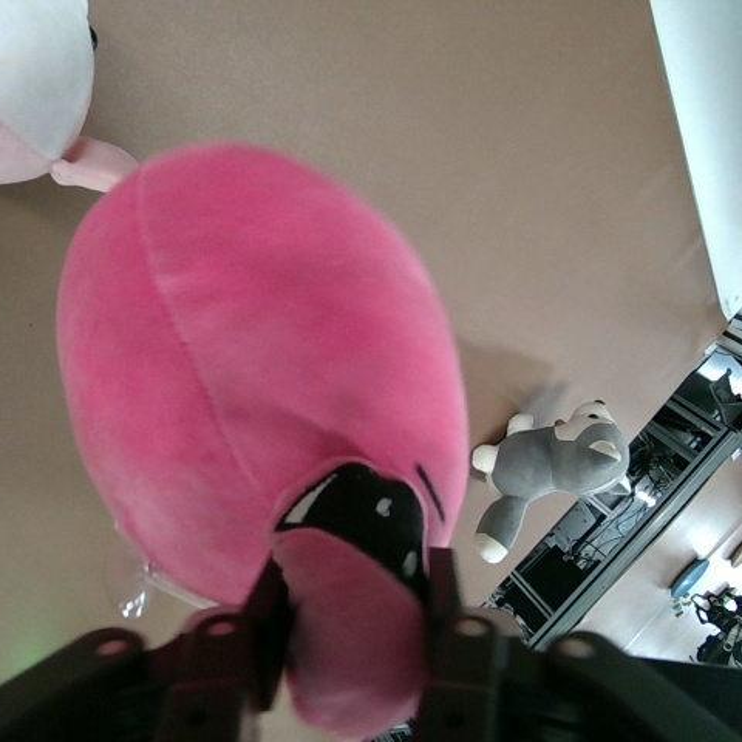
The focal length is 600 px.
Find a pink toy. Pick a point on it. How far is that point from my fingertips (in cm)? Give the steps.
Where the fingertips would meet: at (363, 604), depth ≈ 16.4 cm
Pink toy: at (263, 374), depth ≈ 16.2 cm
Forward = object depth − fingertip depth = 16.2 − 16.4 = -0.2 cm
Right of the fingertips ≈ -2.7 cm
Down from the fingertips ≈ -6.3 cm
Total distance = √(forward² + right² + down²) = √((-0.2)² + (-2.7)² + (-6.3)²) = 6.9 cm
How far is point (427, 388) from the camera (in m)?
0.175
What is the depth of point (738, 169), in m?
0.863
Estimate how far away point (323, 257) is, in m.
0.172
